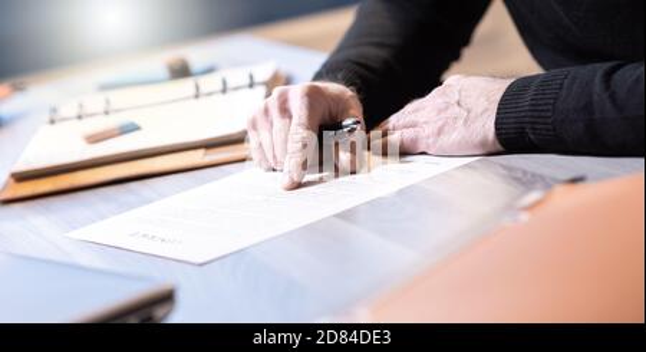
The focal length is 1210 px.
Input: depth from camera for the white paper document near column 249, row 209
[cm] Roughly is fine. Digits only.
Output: 91
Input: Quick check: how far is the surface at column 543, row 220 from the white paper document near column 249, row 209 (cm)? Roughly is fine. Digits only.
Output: 27
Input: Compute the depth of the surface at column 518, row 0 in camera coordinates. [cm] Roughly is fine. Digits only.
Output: 116
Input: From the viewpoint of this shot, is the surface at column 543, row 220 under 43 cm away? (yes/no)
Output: No
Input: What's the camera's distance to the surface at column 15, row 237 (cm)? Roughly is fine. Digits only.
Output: 95
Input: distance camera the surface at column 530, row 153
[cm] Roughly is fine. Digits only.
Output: 92
